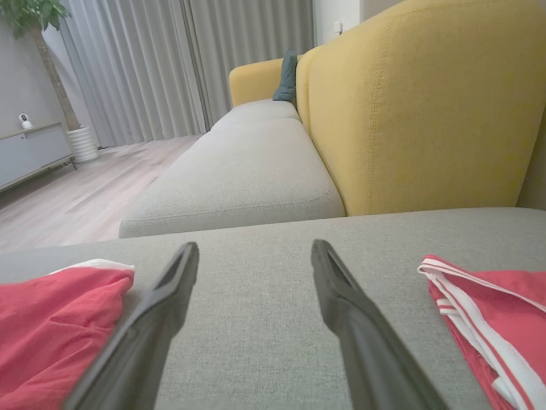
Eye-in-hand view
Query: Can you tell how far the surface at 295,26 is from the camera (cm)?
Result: 330.1
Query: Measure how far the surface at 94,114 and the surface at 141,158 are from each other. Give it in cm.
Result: 149.7
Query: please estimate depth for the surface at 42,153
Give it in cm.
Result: 242.2
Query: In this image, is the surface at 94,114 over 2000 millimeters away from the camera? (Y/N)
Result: Y
